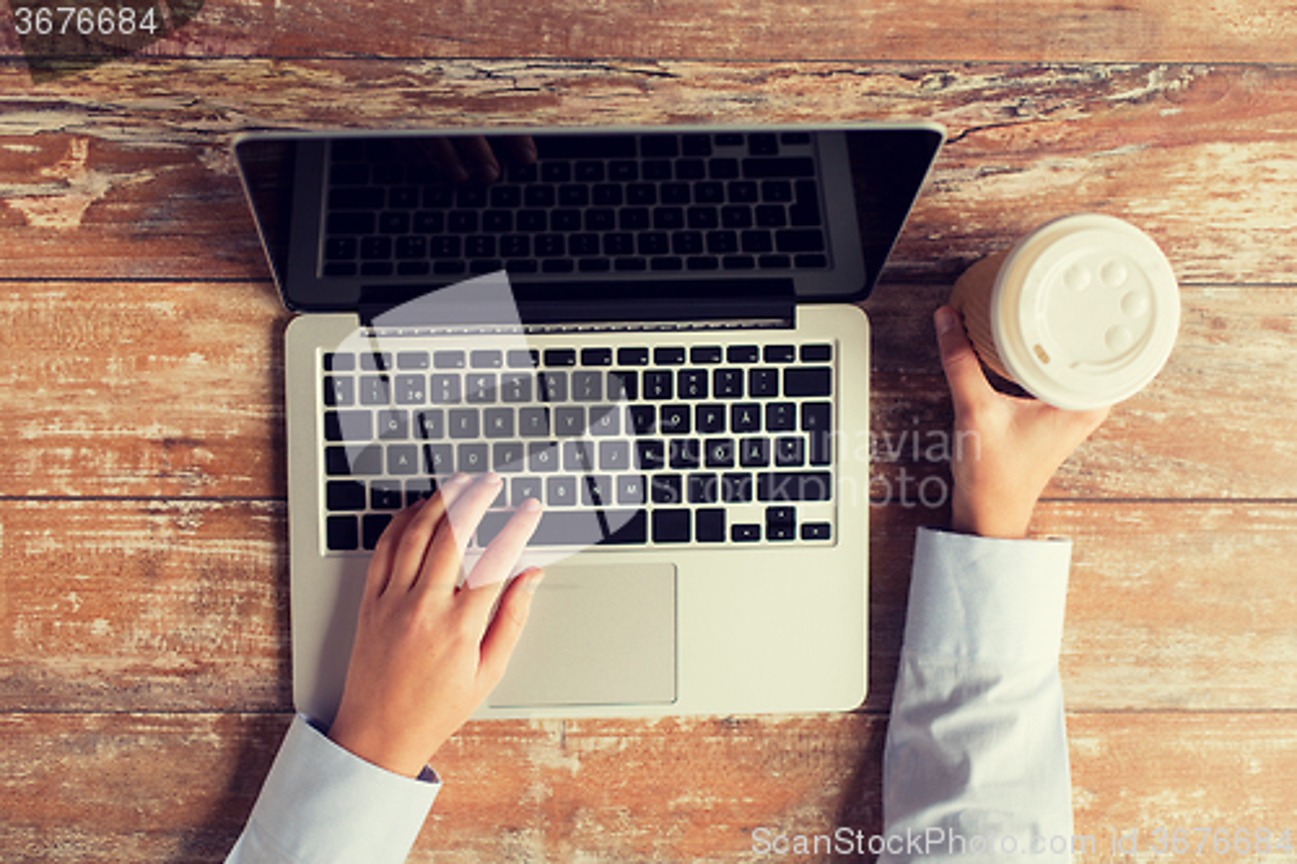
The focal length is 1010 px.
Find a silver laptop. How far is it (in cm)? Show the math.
Position in the image: (595, 393)
Edges: (237, 159), (865, 538)
Span in pixels = √((865 - 237)² + (538 - 159)²) = 734 px
Actual span ≈ 38.4 cm
Distance = focal length × actual span / span in pixels = 1010 × 38.4 / 734 = 52.8 cm
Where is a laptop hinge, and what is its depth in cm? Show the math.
Position in the image: (597, 304)
Edges: (359, 310), (795, 299)
Span in pixels = √((795 - 359)² + (310 - 299)²) = 436 px
Actual span ≈ 22.0 cm
Distance = focal length × actual span / span in pixels = 1010 × 22.0 / 436 = 51.0 cm
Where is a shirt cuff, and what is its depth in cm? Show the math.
Position in the image: (987, 598)
Edges: (911, 600), (1064, 595)
Span in pixels = √((1064 - 911)² + (600 - 595)²) = 153 px
Actual span ≈ 8.2 cm
Distance = focal length × actual span / span in pixels = 1010 × 8.2 / 153 = 54.1 cm
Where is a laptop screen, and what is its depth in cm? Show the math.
Position in the image: (584, 208)
Edges: (258, 219), (911, 203)
Span in pixels = √((911 - 258)² + (219 - 203)²) = 653 px
Actual span ≈ 31.7 cm
Distance = focal length × actual span / span in pixels = 1010 × 31.7 / 653 = 49.0 cm
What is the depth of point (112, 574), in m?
0.564
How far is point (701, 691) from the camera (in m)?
0.551
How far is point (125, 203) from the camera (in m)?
0.558
